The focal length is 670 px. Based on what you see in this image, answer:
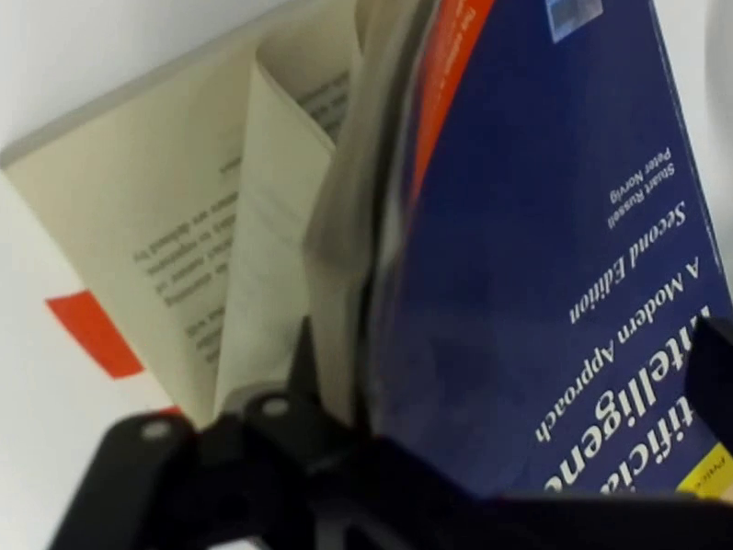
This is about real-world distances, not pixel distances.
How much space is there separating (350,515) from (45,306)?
0.462 feet

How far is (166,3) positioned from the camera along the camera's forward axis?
191mm

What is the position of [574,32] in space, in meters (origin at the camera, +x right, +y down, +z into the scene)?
(0.059, -0.069, 0.190)

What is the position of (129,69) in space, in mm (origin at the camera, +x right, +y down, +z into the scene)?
(-66, -58, 191)

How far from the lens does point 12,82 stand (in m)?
0.180

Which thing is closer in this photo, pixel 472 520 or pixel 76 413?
pixel 472 520

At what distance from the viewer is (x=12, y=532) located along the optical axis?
206 mm

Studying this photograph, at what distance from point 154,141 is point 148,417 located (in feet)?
0.307

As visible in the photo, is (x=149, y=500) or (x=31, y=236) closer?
(x=149, y=500)

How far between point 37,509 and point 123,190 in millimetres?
103

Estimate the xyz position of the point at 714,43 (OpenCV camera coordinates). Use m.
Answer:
(0.150, -0.100, 0.286)

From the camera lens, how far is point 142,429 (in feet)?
0.354

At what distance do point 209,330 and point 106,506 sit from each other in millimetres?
103

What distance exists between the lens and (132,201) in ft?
0.593

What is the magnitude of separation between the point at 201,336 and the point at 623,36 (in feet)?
0.506

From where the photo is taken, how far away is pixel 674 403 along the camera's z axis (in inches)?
9.52

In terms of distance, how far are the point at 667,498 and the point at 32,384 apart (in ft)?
0.569

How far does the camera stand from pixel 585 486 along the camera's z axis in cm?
21.8

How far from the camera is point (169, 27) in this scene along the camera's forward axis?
0.632ft

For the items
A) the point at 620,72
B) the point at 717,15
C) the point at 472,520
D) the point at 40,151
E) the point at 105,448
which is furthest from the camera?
the point at 717,15

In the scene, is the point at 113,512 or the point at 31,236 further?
the point at 31,236

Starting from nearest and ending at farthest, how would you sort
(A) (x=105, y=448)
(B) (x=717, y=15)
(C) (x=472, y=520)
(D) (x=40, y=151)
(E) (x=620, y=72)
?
(C) (x=472, y=520)
(A) (x=105, y=448)
(D) (x=40, y=151)
(E) (x=620, y=72)
(B) (x=717, y=15)

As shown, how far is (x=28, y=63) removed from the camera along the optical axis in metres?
0.180
